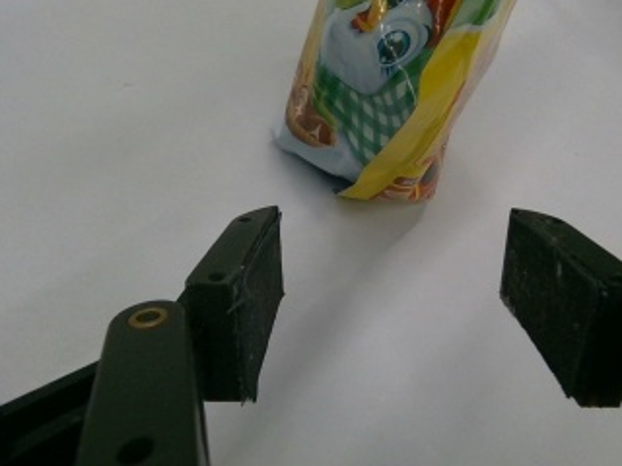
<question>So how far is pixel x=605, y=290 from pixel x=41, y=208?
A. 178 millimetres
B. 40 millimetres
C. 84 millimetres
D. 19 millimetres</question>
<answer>A. 178 millimetres</answer>
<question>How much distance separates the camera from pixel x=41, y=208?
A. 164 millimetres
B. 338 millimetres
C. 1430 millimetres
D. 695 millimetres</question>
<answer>A. 164 millimetres</answer>
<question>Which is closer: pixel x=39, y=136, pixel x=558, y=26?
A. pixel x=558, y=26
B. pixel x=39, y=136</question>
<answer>B. pixel x=39, y=136</answer>
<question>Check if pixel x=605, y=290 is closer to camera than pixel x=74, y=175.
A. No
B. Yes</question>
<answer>B. Yes</answer>
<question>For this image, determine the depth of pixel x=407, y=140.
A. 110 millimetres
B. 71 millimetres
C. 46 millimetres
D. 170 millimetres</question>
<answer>A. 110 millimetres</answer>
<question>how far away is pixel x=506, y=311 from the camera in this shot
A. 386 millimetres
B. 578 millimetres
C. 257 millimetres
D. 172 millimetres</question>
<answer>D. 172 millimetres</answer>
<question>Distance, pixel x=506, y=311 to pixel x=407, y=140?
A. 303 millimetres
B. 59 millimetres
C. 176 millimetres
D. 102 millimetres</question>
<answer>D. 102 millimetres</answer>
